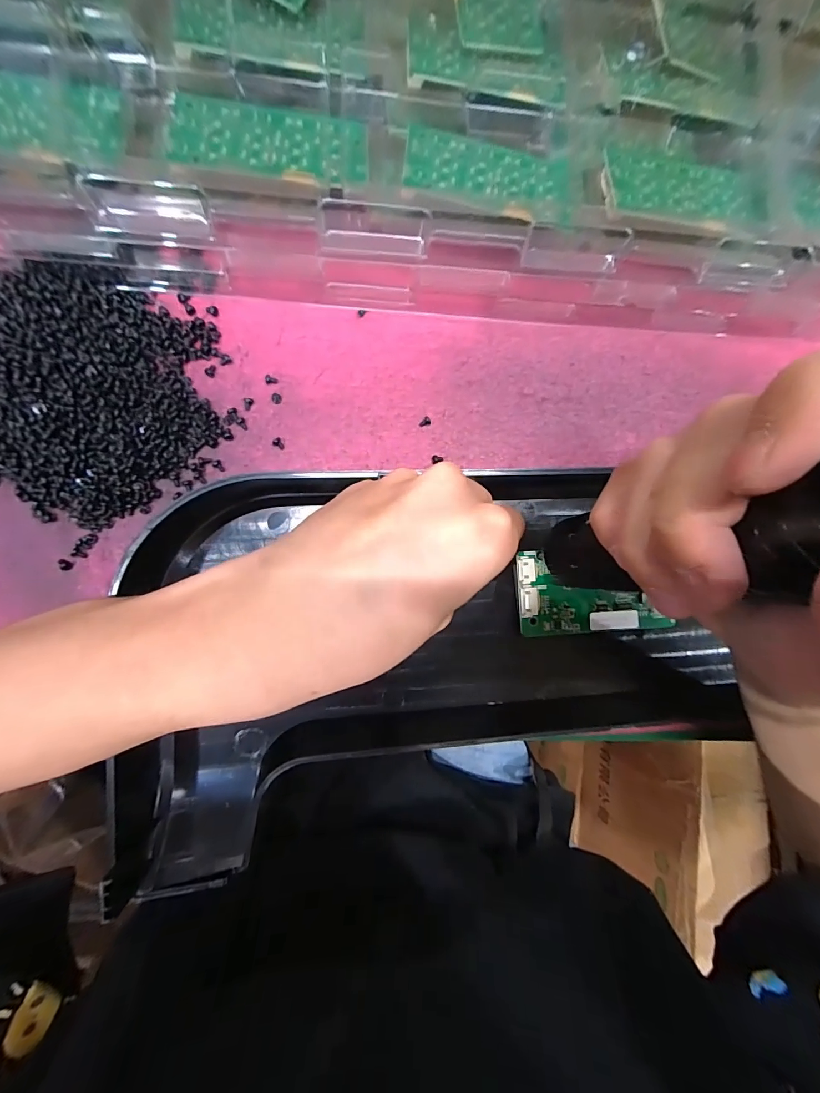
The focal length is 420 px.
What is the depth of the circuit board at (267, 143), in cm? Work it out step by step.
Edges: (168, 127), (367, 155)
True span ≈ 9.9 cm
Apparent span = √((367 − 168)² + (155 − 127)²) = 201 px
Depth = focal length × true span ÷ apparent span = 420 × 9.9 ÷ 201 = 20.7 cm
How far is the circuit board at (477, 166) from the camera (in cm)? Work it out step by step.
Edges: (405, 155), (573, 193)
True span ≈ 9.1 cm
Apparent span = √((573 − 405)² + (193 − 155)²) = 172 px
Depth = focal length × true span ÷ apparent span = 420 × 9.1 ÷ 172 = 22.2 cm
